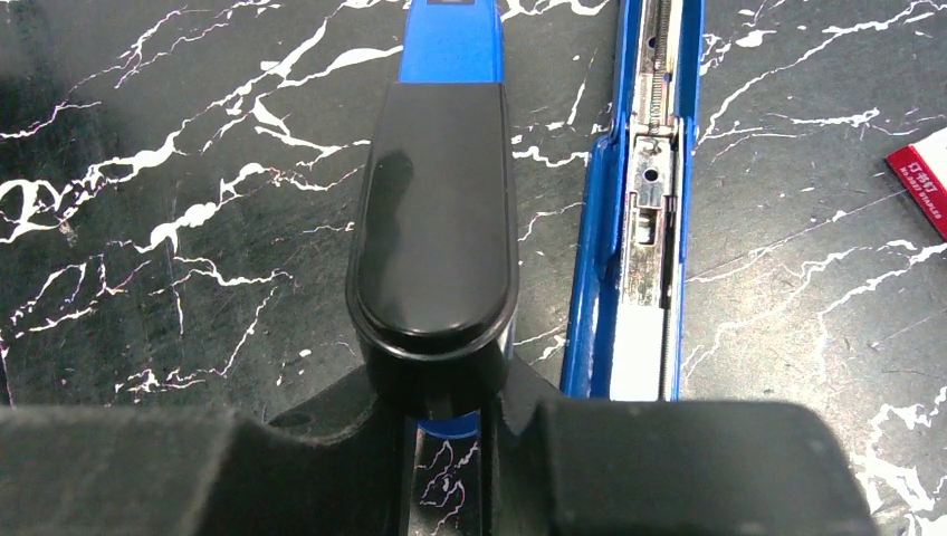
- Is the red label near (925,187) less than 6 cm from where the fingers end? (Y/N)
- N
